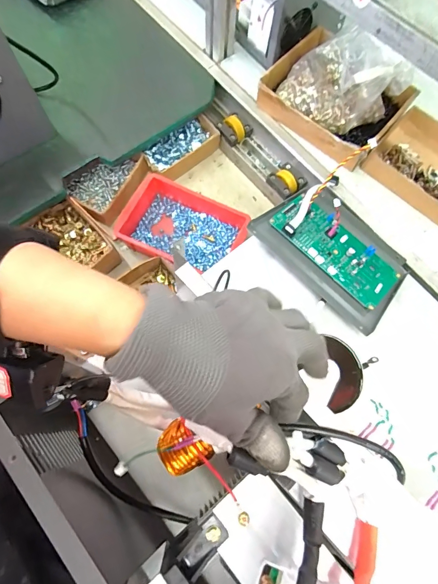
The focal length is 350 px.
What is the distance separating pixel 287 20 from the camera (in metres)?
0.584

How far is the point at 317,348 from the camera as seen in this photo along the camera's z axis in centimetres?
24.9

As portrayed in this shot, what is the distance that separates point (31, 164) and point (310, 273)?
0.490 m

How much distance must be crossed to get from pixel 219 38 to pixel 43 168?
39.4 cm

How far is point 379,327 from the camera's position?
52.1 cm

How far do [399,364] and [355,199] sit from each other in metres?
0.276

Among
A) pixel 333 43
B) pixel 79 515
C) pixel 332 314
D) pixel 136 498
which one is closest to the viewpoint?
pixel 79 515

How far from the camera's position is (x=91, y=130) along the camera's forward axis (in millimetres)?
647

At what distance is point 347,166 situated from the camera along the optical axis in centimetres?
60.7

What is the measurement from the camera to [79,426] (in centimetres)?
36.8

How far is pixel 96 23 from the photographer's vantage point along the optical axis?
714 millimetres

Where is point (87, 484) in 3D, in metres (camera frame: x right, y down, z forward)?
(-0.135, 0.197, 0.360)

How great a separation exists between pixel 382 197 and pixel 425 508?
46.3cm

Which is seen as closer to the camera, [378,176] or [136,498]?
[136,498]

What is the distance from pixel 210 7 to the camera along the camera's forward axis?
604 mm

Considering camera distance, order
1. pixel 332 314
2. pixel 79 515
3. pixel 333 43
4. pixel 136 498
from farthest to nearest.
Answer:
pixel 333 43 > pixel 332 314 > pixel 136 498 > pixel 79 515

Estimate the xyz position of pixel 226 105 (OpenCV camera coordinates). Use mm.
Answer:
(15, -370, 695)

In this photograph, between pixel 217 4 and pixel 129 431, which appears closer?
pixel 129 431

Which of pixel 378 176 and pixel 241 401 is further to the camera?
pixel 378 176

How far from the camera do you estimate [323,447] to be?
248mm

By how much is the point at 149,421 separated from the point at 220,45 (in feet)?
2.182

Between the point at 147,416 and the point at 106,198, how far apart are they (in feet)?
1.402

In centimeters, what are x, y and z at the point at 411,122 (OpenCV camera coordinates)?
(34.1, -29.9, 62.0)
